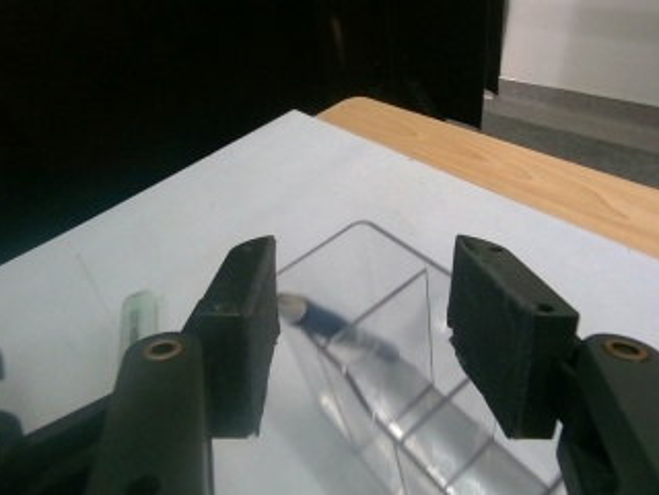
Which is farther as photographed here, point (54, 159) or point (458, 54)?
point (458, 54)

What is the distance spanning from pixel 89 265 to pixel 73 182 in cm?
86.5

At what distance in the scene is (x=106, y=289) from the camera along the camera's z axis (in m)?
0.377

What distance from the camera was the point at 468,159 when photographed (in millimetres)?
448

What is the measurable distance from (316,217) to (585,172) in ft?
0.800

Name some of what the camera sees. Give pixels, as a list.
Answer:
- blue pen [332, 320]
- clear box [404, 269]

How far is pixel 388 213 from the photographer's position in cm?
38.0

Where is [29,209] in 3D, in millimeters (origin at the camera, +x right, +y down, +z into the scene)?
(-742, -94, 1094)

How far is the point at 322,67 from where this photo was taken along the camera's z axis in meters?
1.428

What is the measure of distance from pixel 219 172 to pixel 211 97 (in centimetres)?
87.4

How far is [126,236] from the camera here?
43.0 cm

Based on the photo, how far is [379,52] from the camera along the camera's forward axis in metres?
1.459

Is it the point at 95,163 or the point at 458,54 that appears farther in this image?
the point at 458,54

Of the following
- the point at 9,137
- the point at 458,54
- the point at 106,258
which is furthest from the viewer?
the point at 458,54

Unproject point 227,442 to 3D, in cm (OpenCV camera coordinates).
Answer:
(-5.9, 11.2, 25.6)

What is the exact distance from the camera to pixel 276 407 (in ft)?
0.874

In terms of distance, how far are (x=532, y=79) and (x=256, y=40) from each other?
1011mm

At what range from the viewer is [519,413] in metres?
0.077
